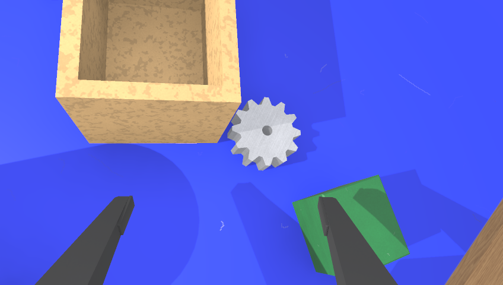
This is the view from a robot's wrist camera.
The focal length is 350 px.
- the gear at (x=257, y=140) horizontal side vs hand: Right.
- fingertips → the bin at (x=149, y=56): 11.9 centimetres.
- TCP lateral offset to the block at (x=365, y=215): Right: 7.1 centimetres.
